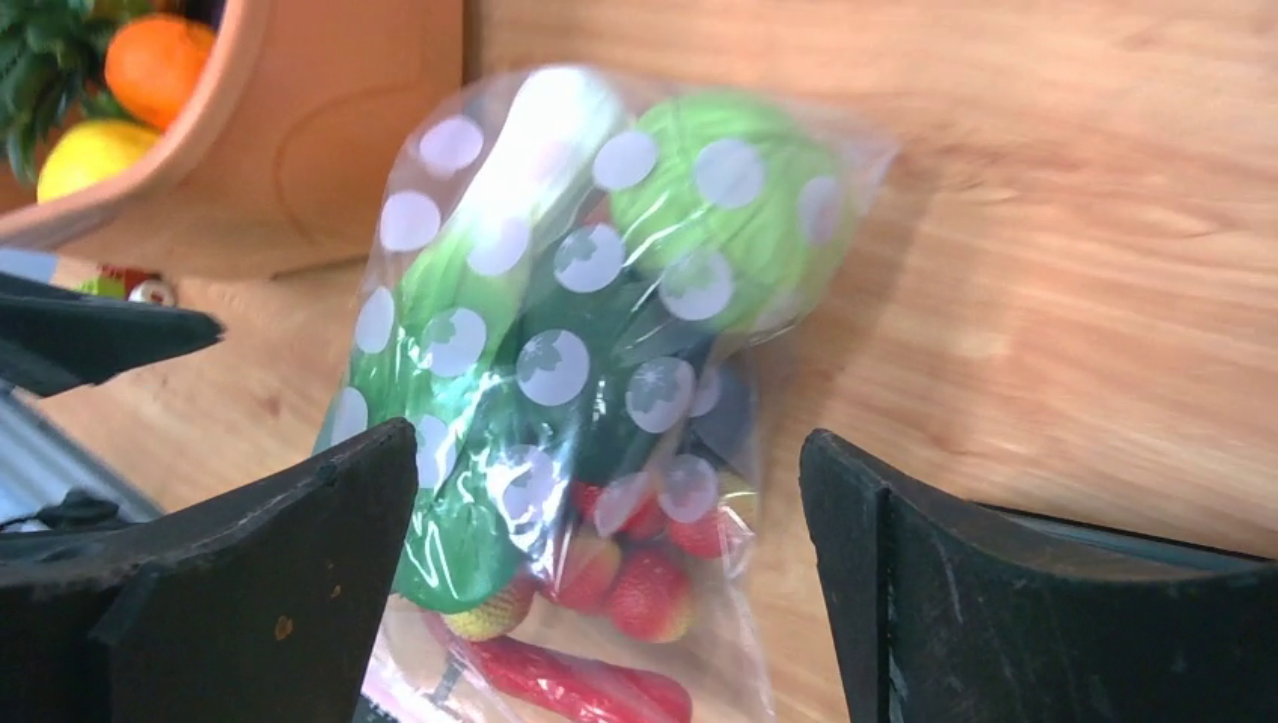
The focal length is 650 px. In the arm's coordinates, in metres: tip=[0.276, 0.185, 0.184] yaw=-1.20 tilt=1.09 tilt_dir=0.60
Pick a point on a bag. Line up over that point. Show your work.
Bag: pixel (623, 211)
Spot straight below the gripper: (753, 448)
Gap right in the picture ≈ -0.025 m
Gap up in the picture ≈ 0.083 m
Picture right, in the arm's axes = (cos(yaw), sin(yaw)) = (cos(-1.20), sin(-1.20)) = (0.362, -0.932)
Picture up, in the arm's axes = (-sin(yaw), cos(yaw)) = (0.932, 0.362)
Move = gap right × picture right + gap up × picture up = -0.025 × (0.362, -0.932) + 0.083 × (0.932, 0.362) = (0.068, 0.053) m
New position = tip + move = (0.276, 0.185) + (0.068, 0.053) = (0.344, 0.238) m
Distance to move = √(0.068² + 0.053²) = 0.086 m
Lined up to begin with (within 0.02 m)? 0.086 ≥ 0.02, so no
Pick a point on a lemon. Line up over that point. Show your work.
Lemon: pixel (104, 143)
Spot straight below the gripper: (753, 448)
Gap right in the picture ≈ -0.320 m
Gap up in the picture ≈ 0.164 m
Picture right, in the arm's axes = (cos(yaw), sin(yaw)) = (cos(-1.20), sin(-1.20)) = (0.362, -0.932)
Picture up, in the arm's axes = (-sin(yaw), cos(yaw)) = (0.932, 0.362)
Move = gap right × picture right + gap up × picture up = -0.320 × (0.362, -0.932) + 0.164 × (0.932, 0.362) = (0.037, 0.358) m
New position = tip + move = (0.276, 0.185) + (0.037, 0.358) = (0.313, 0.543) m
Distance to move = √(0.037² + 0.358²) = 0.360 m
Lined up to begin with (within 0.02 m)? 0.360 ≥ 0.02, so no
